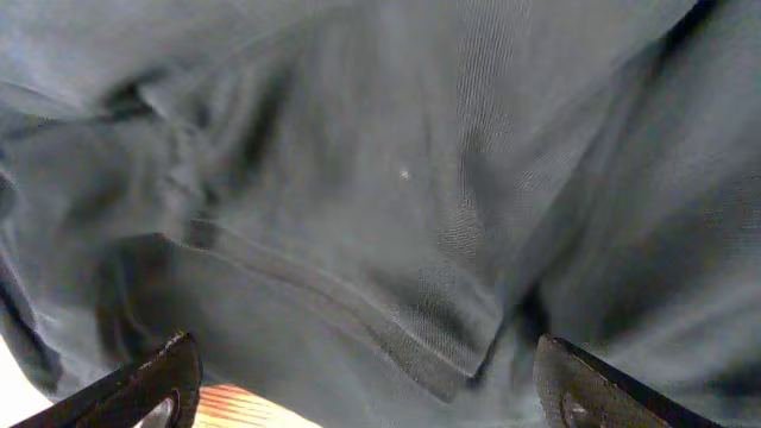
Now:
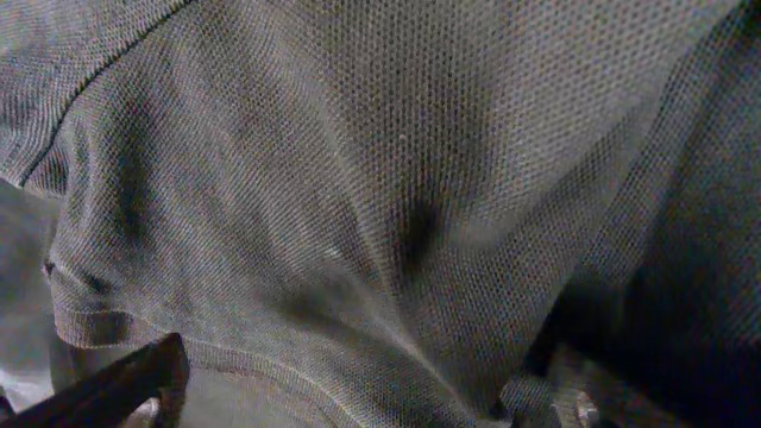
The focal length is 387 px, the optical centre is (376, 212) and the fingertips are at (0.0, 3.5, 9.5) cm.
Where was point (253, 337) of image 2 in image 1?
[317, 251]
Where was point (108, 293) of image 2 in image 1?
[214, 205]
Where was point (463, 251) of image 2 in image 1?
[497, 174]
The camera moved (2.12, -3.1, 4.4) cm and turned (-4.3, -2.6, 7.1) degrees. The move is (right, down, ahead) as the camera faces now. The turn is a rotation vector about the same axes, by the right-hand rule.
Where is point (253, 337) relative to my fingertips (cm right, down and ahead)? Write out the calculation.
Same point in image 1: (317, 251)
Lens distortion: small
Corrected for the turn = (317, 251) rotated by (4.3, 2.6, -7.1) degrees = (339, 228)
Parallax in y = 228 - 337 = -109 px
Pixels from centre = 228 - 212 = 16 px
Depth = (focal length * move down - pixels from centre * move ahead) / parallax = (387 * (-3.1) - 16 * 4.4) / (-109) = (-1199.7 - 70.4) / (-109) = -1270.1 / (-109) = 11.7 cm
Right of the camera = (x - centre x) * depth / focal length = (253 - 376) * 11.7 / 387 = -3.7 cm
Down from the camera = (y - centre y) * depth / focal length = (337 - 212) * 11.7 / 387 = 3.8 cm
Offset = (right, down, depth) - fingertips = (-3.7, 3.8, 11.7) - (0.0, 3.5, 9.5) = (-3.7, 0.3, 2.2) cm
If I closed now, would that point be between the fingertips? no
